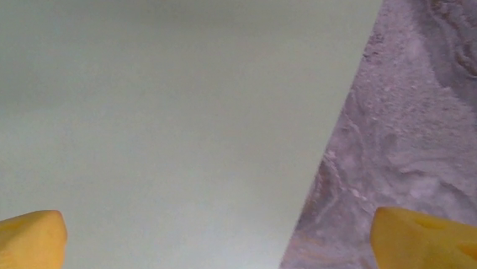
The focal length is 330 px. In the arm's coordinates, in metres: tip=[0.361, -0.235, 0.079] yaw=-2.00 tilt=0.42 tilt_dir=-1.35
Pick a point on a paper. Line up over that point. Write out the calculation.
Paper: pixel (149, 60)
Going straight down, the gripper lands at: (170, 155)
Offset right in the picture ≈ -0.008 m
Offset up in the picture ≈ 0.044 m
Picture right, in the arm's axes = (cos(yaw), sin(yaw)) = (cos(-2.00), sin(-2.00)) = (-0.416, -0.909)
Picture up, in the arm's axes = (-sin(yaw), cos(yaw)) = (0.909, -0.416)
Move = offset right * picture right + offset up * picture up = -0.008 * (-0.416, -0.909) + 0.044 * (0.909, -0.416) = (0.043, -0.011) m
Goal = tip + move = (0.361, -0.235) + (0.043, -0.011) = (0.404, -0.246) m
Distance to move = sqrt(0.043^2 + (-0.011)^2) = 0.044 m
Already lined up (within 0.02 m)? 0.044 >= 0.02, so no
